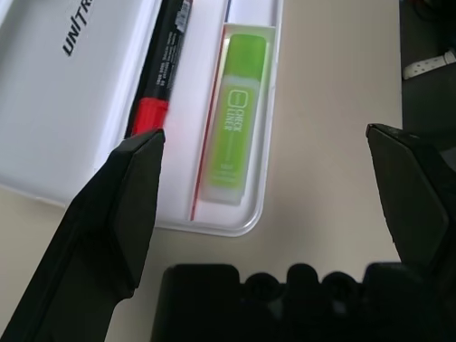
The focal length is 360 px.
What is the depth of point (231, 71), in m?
0.231
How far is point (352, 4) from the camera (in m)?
0.268
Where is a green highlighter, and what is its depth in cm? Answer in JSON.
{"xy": [236, 120], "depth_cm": 21.6}
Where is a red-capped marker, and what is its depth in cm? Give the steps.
Pixel: (165, 52)
Edges: (146, 60), (176, 68)
Apparent span = sqrt((176 - 146)^2 + (68 - 60)^2) = 31 px
Physical span ≈ 2.0 cm
Depth = focal length * physical span / apparent span = 360 * 2.0 / 31 = 23.2 cm
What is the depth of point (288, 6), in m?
0.269
